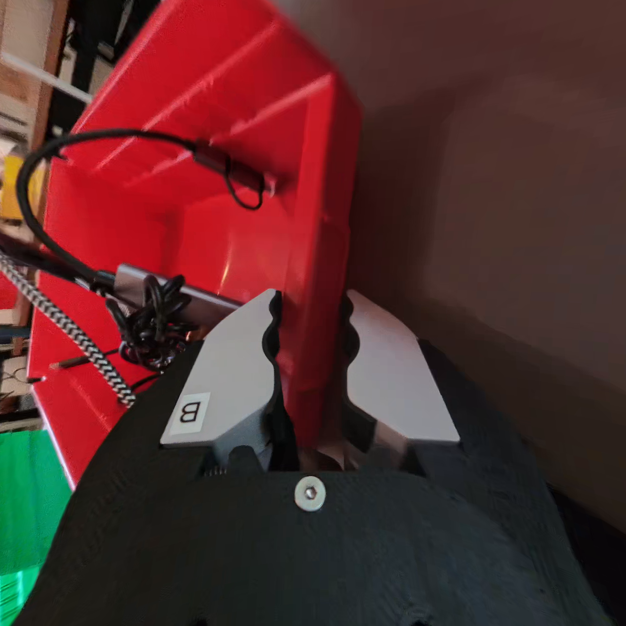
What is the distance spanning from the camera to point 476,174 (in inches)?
4.82

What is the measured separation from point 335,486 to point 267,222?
0.620 ft

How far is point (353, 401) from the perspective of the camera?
75 millimetres

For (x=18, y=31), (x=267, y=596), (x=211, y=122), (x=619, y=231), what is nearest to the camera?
(x=267, y=596)

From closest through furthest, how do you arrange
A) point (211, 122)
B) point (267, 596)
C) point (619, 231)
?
point (267, 596), point (619, 231), point (211, 122)

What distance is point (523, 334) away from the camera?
0.108m

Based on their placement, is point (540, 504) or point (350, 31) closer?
point (540, 504)

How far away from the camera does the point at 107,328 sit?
0.948 feet

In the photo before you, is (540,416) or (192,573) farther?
(540,416)

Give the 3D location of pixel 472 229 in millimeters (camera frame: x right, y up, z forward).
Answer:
(74, 39, 122)

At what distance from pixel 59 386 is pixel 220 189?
0.228 meters

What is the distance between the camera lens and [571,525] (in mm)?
88

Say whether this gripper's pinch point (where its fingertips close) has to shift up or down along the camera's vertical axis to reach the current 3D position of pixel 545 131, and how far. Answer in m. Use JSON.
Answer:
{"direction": "up", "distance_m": 0.070}

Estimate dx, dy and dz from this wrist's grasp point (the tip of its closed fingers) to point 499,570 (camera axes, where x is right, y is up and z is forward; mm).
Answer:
(30, -44, -115)

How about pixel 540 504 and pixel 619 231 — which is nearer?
pixel 540 504

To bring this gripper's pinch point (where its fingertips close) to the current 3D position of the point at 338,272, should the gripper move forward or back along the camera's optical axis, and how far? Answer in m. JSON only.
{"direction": "back", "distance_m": 0.021}

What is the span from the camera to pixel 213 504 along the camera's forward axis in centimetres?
4.8

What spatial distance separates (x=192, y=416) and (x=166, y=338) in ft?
0.283

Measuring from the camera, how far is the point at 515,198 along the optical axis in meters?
0.112

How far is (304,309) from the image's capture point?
4.67 inches

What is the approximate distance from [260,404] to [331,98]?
12.7cm

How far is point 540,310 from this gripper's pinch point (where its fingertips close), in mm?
105

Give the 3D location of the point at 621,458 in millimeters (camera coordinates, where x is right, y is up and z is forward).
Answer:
(104, -49, 89)

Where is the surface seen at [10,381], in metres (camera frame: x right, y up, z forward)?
(-3.421, -0.781, 2.975)

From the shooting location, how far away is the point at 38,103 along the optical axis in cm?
104.6

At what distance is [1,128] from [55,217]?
2.739 m

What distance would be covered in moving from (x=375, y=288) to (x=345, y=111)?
0.087 metres
